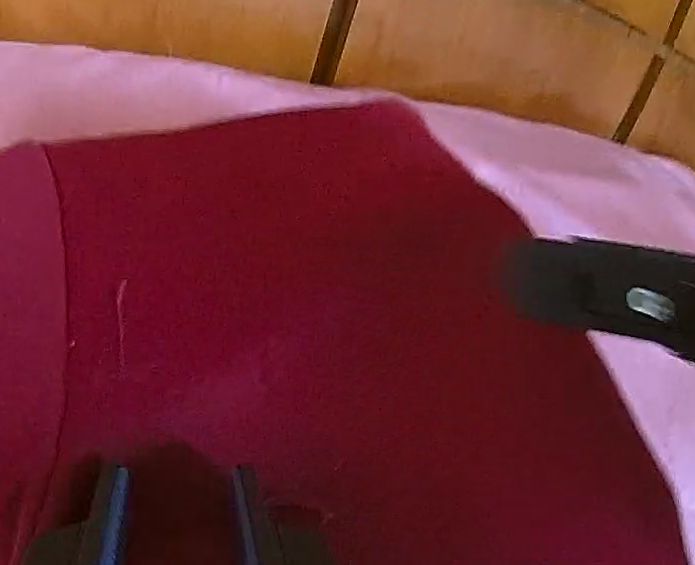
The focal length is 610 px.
(1) Find the depth of the spot at x=50, y=329.
Solution: 5.5 in
(2) Find the depth of the dark red garment at x=331, y=315.
Solution: 7.0 in
(3) Find the depth of the spot at x=176, y=518.
Solution: 4.6 in
(4) Find the depth of the spot at x=638, y=502.
Solution: 6.6 in
(5) Find the depth of the spot at x=464, y=144.
Solution: 17.6 in
(6) Find the depth of the spot at x=564, y=112.
Solution: 25.4 in
(7) how about the spot at x=521, y=117, is it farther than 60 in from the camera
Return a boolean.
Solution: False
